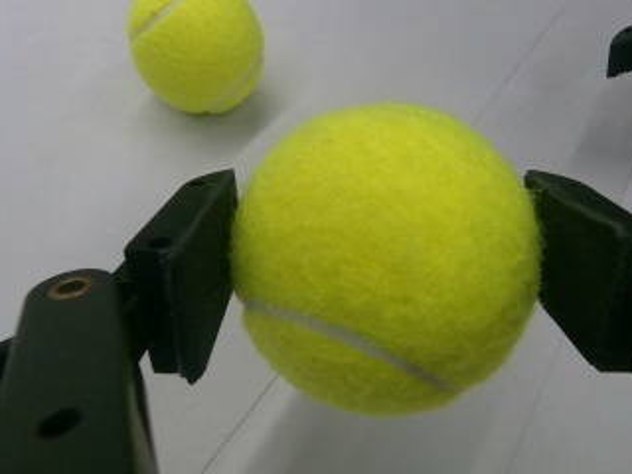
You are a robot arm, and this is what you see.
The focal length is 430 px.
<question>Is the free ball at (196, 50) more distant from the camera than 25 cm? Write 1 for yes and 0 for no.</question>
<answer>0</answer>
<question>Give me the range from the camera to the point at (26, 249).</question>
<answer>19.3 cm.</answer>
<question>depth of the point at (338, 97)</question>
<answer>25.6 cm.</answer>
